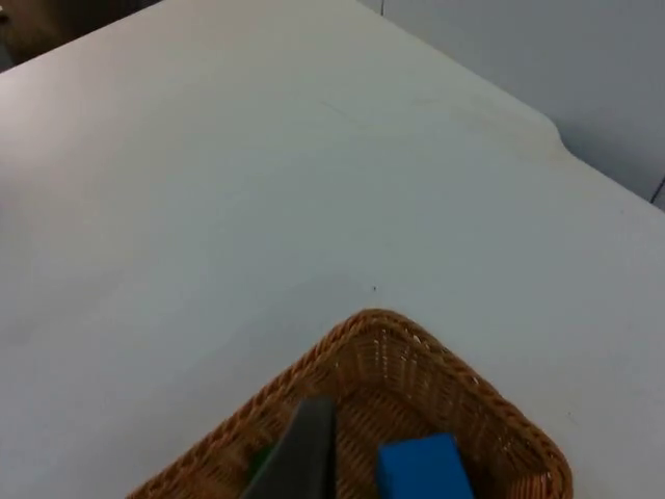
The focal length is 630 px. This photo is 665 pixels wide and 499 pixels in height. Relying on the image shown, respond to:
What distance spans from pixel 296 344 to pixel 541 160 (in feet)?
1.109

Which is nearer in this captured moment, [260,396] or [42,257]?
[260,396]

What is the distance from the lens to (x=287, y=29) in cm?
81.2

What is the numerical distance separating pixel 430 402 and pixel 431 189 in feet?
0.824

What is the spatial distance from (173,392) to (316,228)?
8.14 inches

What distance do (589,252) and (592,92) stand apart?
17.6cm

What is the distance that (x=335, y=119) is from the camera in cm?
71.0

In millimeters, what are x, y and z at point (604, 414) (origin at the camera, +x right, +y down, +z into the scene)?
(214, 115, 501)

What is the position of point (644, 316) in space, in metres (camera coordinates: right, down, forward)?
(0.273, 0.043, 0.556)

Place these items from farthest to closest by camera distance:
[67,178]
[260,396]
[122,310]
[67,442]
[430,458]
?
[67,178], [122,310], [67,442], [260,396], [430,458]

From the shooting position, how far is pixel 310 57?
0.777 m

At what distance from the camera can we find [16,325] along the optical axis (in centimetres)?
54.4

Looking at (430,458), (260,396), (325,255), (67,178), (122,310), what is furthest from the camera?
(67,178)

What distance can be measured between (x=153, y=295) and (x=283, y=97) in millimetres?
296

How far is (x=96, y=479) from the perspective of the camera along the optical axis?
0.465 m

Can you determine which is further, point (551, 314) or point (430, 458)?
point (551, 314)

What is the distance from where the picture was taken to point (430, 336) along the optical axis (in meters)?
0.464

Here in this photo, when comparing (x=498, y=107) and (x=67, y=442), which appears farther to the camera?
(x=498, y=107)

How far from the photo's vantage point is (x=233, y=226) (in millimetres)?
614

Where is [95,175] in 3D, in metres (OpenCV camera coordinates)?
(-0.242, -0.095, 0.653)

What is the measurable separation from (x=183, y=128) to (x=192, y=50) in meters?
0.143

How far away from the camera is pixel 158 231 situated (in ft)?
1.996

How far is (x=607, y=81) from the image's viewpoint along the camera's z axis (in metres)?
0.635
